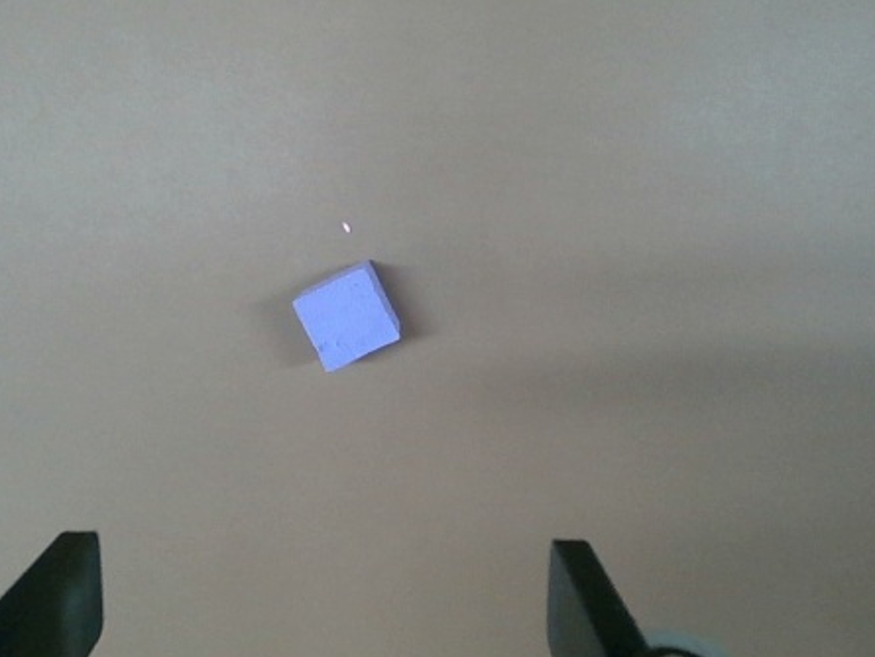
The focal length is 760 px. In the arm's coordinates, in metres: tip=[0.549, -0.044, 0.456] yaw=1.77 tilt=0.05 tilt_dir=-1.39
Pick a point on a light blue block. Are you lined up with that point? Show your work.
Light blue block: at (349, 315)
Spot straight below the gripper: (386, 326)
Gap right in the image ≈ -0.027 m
Gap up in the image ≈ 0.008 m
Image right, in the arm's axes = (cos(yaw), sin(yaw)) = (cos(1.77), sin(1.77)) = (-0.198, 0.980)
Image up, in the arm's axes = (-sin(yaw), cos(yaw)) = (-0.980, -0.198)
Move = gap right × image right + gap up × image up = -0.027 × (-0.198, 0.980) + 0.008 × (-0.980, -0.198) = (-0.002, -0.028) m
New position = tip + move = (0.549, -0.044) + (-0.002, -0.028) = (0.547, -0.072) m
Length of the move = √((-0.002)² + (-0.028)²) = 0.028 m
Lined up (within 0.02 m)? 0.028 ≥ 0.02, so no
